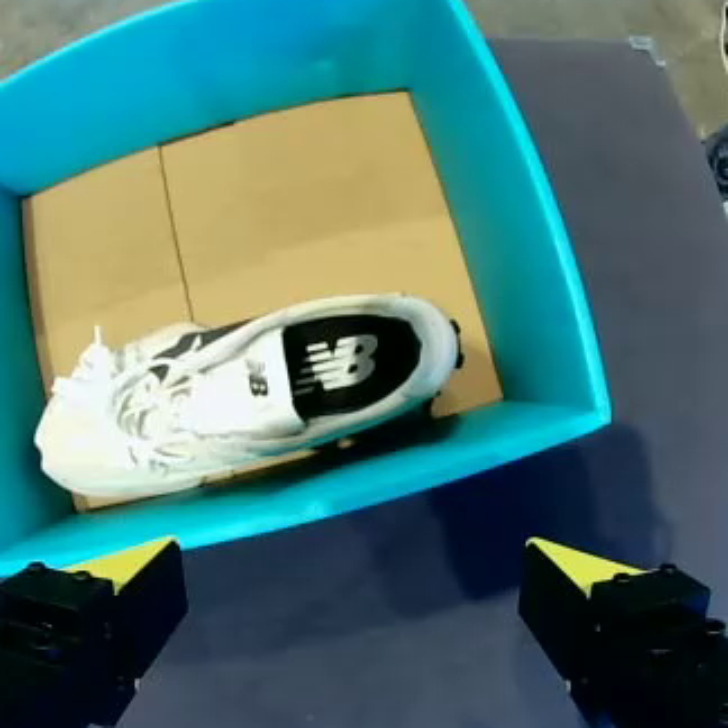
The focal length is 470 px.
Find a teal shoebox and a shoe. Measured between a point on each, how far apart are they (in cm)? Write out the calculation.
Teal shoebox: pixel (250, 48), depth ~ 25.8 cm
Shoe: pixel (192, 405), depth ~ 24.2 cm
Difference in the image plane ~ 23.7 cm
Depth difference = 25.8 - 24.2 = 1.6 cm
Straight-line distance = sqrt(difference in the image plane**2 + depth difference**2) = sqrt(23.7**2 + 1.6**2) = 23.8 cm
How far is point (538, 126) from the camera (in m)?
0.357
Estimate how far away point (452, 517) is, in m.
0.347
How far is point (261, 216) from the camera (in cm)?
34.0
